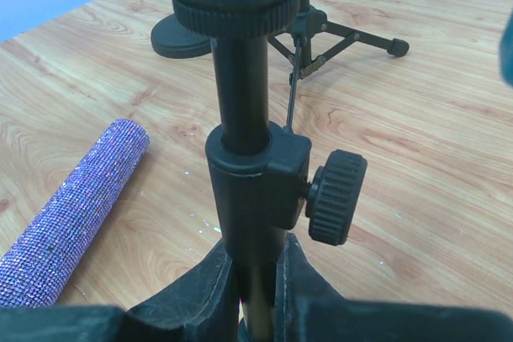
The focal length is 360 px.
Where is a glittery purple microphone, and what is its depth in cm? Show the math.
Pixel: (61, 227)
Endpoints: (42, 208), (88, 246)
Size in pixels = sqrt((88 - 42)^2 + (246 - 208)^2) = 60 px
Actual size: about 3.9 cm
Distance from the camera = focal length * actual size / size in pixels = 360 * 3.9 / 60 = 23.4 cm
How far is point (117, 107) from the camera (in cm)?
38.7
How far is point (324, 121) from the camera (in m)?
0.330
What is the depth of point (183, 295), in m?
0.083
